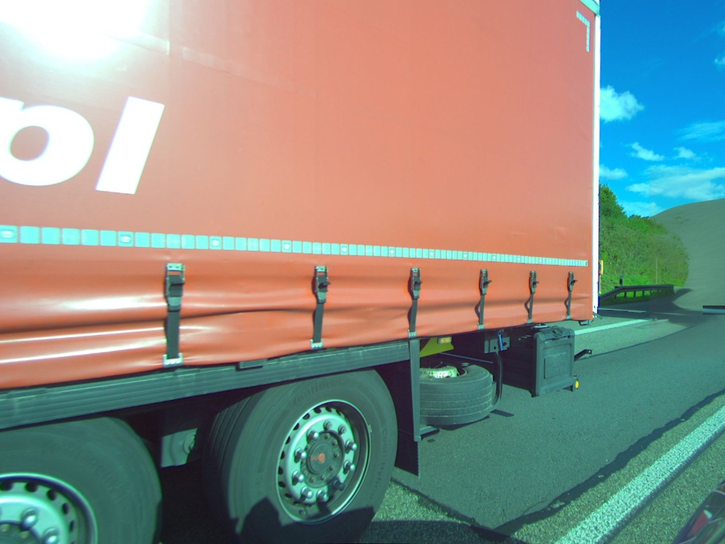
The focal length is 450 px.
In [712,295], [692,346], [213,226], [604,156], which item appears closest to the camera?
[213,226]

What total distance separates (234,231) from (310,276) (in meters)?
0.50

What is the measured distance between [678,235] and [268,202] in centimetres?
1543

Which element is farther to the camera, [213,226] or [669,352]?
[669,352]

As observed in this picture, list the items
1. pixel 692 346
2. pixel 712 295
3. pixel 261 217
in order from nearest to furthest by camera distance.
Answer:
pixel 261 217 < pixel 692 346 < pixel 712 295

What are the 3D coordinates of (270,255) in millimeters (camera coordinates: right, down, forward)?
(-462, -81, 2259)

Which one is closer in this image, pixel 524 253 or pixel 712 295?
pixel 524 253

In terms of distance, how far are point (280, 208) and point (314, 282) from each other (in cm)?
57

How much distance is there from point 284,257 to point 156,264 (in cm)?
60

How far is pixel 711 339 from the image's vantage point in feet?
31.4

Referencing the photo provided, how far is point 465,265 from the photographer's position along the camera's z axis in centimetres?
345

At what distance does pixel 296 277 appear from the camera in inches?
78.2

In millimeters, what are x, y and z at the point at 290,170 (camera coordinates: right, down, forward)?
(-324, -439, 2013)

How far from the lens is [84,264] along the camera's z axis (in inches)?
73.9

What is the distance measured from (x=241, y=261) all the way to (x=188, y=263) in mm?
253

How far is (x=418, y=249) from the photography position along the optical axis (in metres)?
2.89

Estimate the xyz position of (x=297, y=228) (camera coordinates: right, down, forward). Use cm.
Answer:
(-35, -23, 241)

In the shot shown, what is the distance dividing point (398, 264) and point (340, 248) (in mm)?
815

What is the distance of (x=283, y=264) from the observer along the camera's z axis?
2.41m

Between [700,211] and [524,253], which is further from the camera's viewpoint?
[700,211]

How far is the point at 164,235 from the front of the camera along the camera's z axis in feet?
6.16

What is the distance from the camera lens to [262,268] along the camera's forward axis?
237cm

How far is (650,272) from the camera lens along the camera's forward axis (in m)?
37.0
